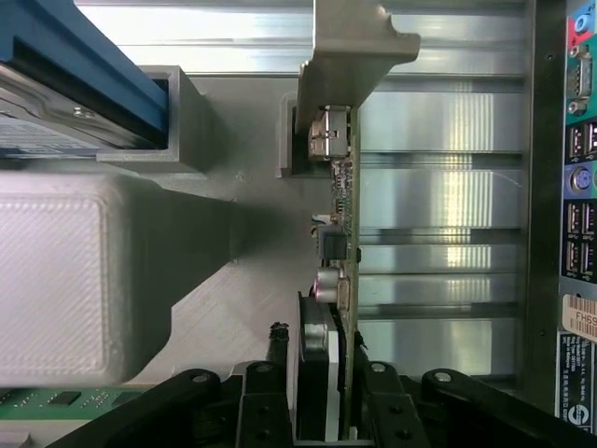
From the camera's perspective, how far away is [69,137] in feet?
0.415

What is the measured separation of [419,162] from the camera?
0.190 metres

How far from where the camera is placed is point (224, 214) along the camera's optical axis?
16.7 cm

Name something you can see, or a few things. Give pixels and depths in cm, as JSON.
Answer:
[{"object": "silver bracket", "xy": [350, 47], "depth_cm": 6.5}]

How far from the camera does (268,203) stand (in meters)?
0.186

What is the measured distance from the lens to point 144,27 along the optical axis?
0.613ft

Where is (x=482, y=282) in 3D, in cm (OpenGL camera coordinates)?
(9.8, -2.9, -19.3)

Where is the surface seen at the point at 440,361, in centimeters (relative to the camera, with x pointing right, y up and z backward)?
(7.6, -7.1, -19.4)

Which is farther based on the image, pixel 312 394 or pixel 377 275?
pixel 377 275

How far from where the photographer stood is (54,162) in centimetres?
18.0

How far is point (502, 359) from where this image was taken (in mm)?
194

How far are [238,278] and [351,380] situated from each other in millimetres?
92

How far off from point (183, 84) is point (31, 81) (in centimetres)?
7.7

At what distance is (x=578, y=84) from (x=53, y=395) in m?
0.286

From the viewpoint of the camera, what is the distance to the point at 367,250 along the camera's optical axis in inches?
7.58

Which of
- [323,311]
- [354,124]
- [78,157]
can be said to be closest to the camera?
[354,124]

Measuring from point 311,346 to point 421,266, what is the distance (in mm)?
101
